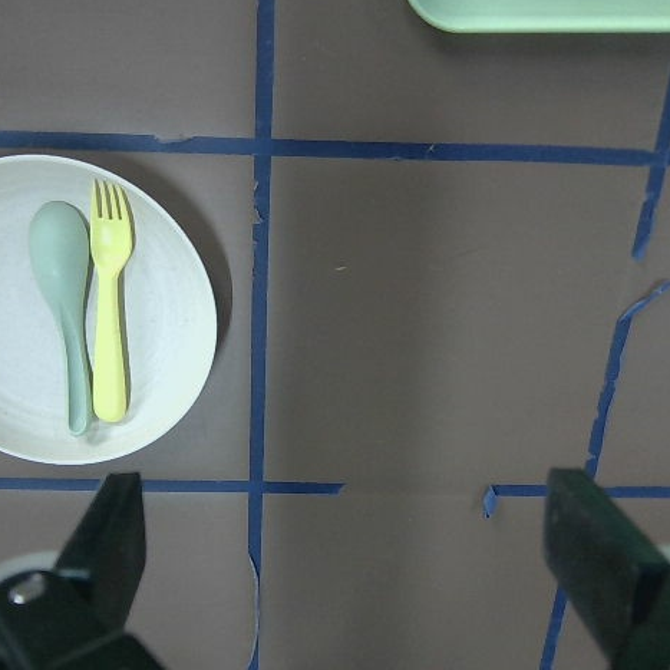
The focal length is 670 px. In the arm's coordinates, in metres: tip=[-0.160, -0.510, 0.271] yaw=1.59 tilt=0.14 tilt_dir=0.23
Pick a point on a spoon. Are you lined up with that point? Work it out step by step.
Spoon: pixel (58, 236)
Going straight down, the gripper lands at: (308, 239)
Error right in the image ≈ -0.151 m
Error up in the image ≈ 0.009 m
Image right, in the arm's axes = (cos(yaw), sin(yaw)) = (cos(1.59), sin(1.59)) = (-0.019, 1.000)
Image up, in the arm's axes = (-sin(yaw), cos(yaw)) = (-1.000, -0.019)
Move = error right × image right + error up × image up = -0.151 × (-0.019, 1.000) + 0.009 × (-1.000, -0.019) = (-0.006, -0.151) m
Goal = tip + move = (-0.160, -0.510) + (-0.006, -0.151) = (-0.166, -0.661) m
Length of the move = √((-0.006)² + (-0.151)²) = 0.151 m
Lined up (within 0.02 m)? 0.151 ≥ 0.02, so no
